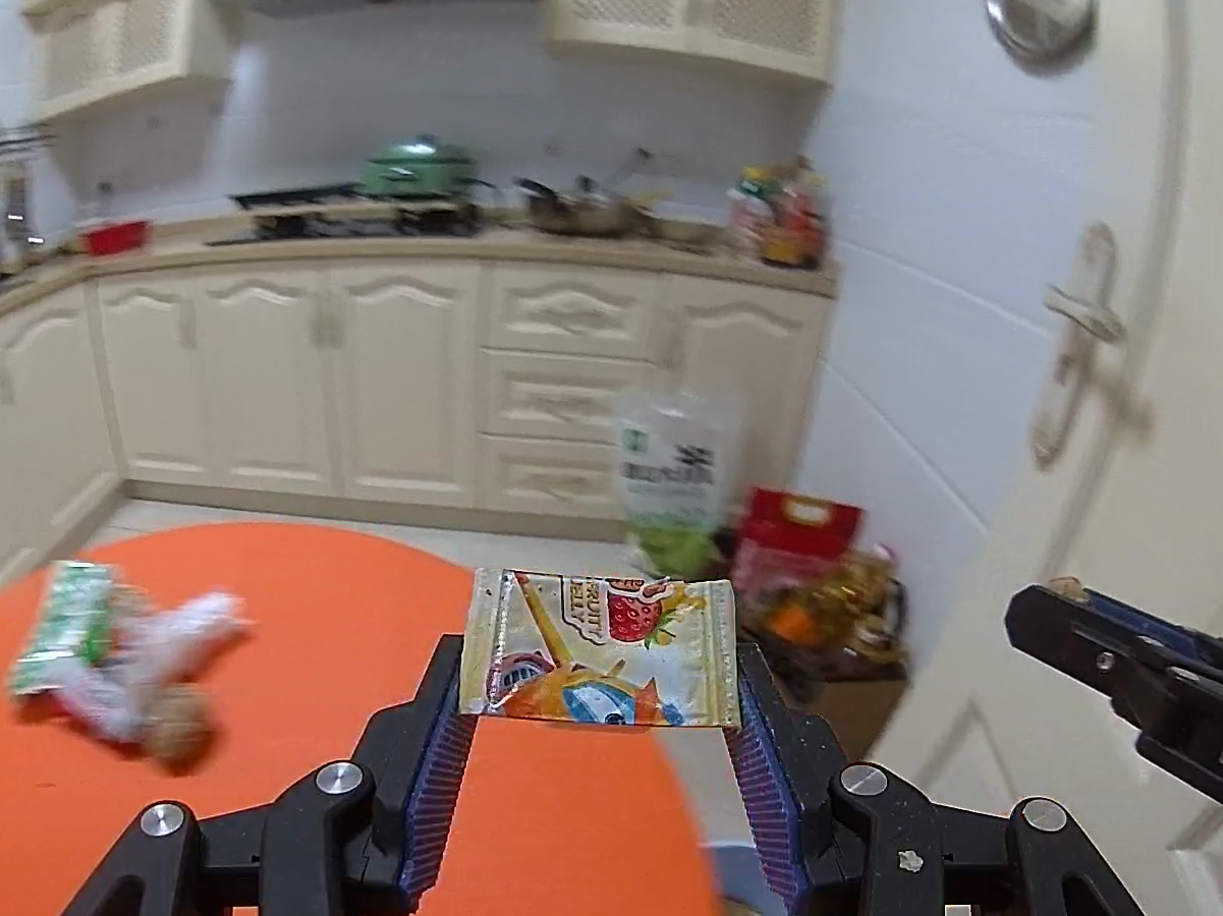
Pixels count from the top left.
Operator: A hand reaching in from which edge of the photo is more likely to knock the crumpled white wrapper near (x=172, y=650), left or right?
(A) left (B) right
Robot: A
Operator: If the image is split into two equal columns numbered 0 and 1 from the right, which holds the crumpled white wrapper near (x=172, y=650), column 1 or column 0?
(A) column 0 (B) column 1
Robot: B
Operator: A robot must accept the correct claim about distance to the camera. Which does it accept: the crumpled white wrapper near (x=172, y=650) is nearer or the flat fruit-jelly wrapper near (x=600, y=649) is nearer?
(A) the crumpled white wrapper is nearer (B) the flat fruit-jelly wrapper is nearer
Robot: B
